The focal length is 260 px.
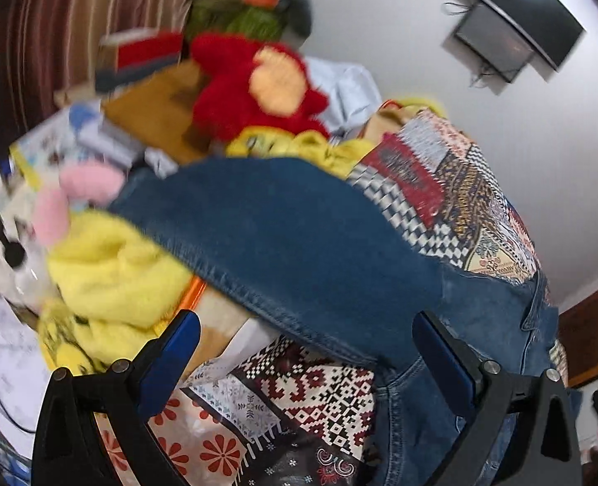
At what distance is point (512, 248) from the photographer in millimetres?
371

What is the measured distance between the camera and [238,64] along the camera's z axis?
0.313 meters

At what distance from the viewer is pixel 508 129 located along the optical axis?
0.963 m

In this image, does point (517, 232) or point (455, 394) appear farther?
point (517, 232)

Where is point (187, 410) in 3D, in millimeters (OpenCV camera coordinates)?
(-89, 132, 154)

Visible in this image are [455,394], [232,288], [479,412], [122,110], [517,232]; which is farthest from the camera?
[517,232]

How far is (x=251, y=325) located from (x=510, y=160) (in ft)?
5.461

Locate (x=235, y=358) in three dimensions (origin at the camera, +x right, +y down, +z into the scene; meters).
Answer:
(-0.046, 0.082, 0.164)

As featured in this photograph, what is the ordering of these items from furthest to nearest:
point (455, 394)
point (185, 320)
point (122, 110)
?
point (122, 110)
point (185, 320)
point (455, 394)

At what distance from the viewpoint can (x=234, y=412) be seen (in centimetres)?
16.6

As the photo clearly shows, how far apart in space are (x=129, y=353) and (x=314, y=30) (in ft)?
5.502

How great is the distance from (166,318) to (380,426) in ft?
0.673

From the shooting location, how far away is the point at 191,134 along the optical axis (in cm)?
34.6

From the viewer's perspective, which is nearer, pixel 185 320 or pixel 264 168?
pixel 185 320

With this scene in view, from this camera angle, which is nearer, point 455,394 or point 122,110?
point 455,394

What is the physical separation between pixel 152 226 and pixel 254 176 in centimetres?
9.5

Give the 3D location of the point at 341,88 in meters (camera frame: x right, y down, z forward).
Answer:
(0.126, -0.472, 0.668)

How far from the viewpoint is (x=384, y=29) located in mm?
966

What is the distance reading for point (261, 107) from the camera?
0.333 m

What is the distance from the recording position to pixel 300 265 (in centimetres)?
18.8

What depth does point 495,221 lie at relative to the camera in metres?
0.438

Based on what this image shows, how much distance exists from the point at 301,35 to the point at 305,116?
4.177ft

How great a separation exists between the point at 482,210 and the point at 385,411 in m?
0.479
